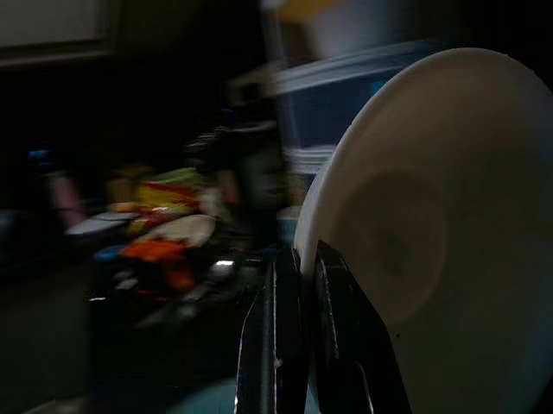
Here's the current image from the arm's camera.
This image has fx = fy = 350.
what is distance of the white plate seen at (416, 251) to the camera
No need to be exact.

160 millimetres

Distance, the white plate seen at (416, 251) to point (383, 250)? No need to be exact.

18 millimetres

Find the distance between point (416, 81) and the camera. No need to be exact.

111 millimetres

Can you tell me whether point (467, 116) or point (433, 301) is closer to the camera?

point (467, 116)

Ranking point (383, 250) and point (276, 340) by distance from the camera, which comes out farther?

point (383, 250)

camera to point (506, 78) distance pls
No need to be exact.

128 millimetres

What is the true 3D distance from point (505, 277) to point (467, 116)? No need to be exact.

82 millimetres

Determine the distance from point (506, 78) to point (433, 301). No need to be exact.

99 millimetres

